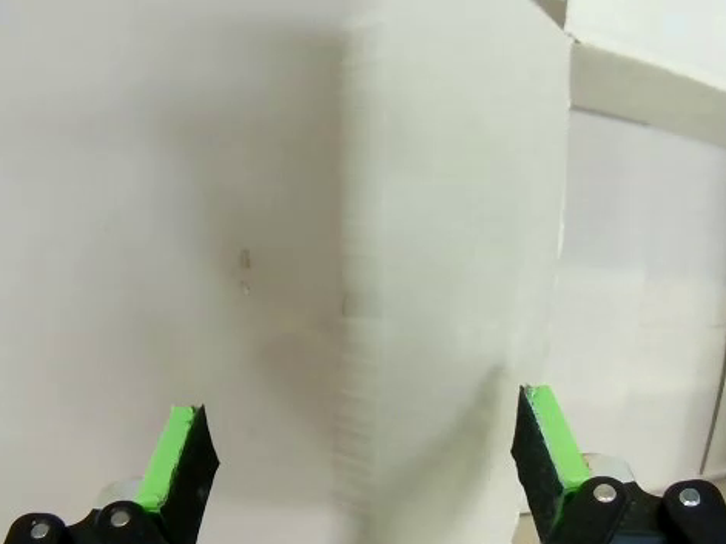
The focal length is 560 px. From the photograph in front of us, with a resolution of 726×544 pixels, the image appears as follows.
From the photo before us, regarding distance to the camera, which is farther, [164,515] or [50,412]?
[50,412]

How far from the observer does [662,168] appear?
0.318 m

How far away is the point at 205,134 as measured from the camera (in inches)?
10.39

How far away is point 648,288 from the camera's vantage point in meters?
0.324

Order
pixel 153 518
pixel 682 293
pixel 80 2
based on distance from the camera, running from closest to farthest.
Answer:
pixel 153 518 → pixel 80 2 → pixel 682 293

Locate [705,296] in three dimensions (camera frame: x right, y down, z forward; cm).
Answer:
(23.6, 2.0, 33.6)

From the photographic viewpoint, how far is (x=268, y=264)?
0.277 metres

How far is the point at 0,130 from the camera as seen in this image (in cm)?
24.1

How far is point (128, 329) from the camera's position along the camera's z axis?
267mm

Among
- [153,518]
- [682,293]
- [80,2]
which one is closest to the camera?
[153,518]

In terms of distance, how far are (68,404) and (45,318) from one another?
0.048 m

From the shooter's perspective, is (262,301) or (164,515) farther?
(262,301)

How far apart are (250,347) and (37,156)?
0.488ft

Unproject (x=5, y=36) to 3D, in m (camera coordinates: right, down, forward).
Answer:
(-0.188, -0.124, 0.235)

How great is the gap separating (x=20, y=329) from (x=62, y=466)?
8.0cm

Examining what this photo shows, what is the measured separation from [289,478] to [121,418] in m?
0.097

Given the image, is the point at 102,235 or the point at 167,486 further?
the point at 102,235

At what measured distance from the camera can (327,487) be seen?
29.8 centimetres

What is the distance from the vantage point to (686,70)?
0.204 meters

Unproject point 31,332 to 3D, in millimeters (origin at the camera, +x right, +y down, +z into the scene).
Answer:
(-172, 34, 256)

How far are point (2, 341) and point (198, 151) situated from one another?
0.148 metres

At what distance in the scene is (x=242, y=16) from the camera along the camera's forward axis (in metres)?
0.260

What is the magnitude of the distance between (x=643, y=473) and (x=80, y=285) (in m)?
0.374
